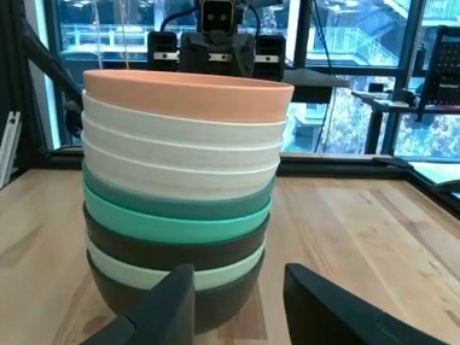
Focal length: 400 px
1. Need depth of the white bowl at <173, 129> from the camera. Use centimeters. Answer in a sentence.
It's 22.8cm away.
2. The white bowl at <173, 129> is to the right of the end effector, true?
no
3. how far to the teal bowl at <159, 229> from the fingertips
Use centimeters. Tell me briefly.
About 15.2cm straight-line.
